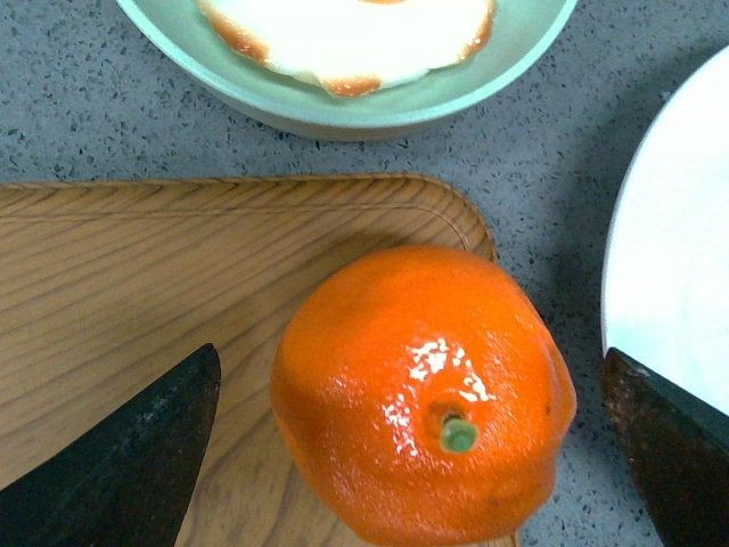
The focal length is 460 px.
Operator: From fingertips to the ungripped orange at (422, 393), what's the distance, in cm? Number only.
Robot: 1.2
